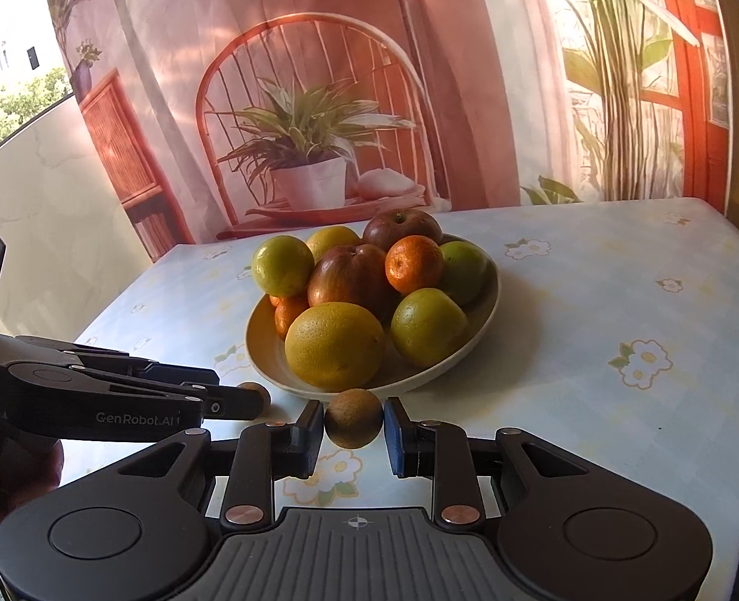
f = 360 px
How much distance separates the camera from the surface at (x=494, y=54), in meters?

Approximately 0.409 m.

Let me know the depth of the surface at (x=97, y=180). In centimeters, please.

Approximately 82.5 cm.

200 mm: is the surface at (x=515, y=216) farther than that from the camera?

Yes.

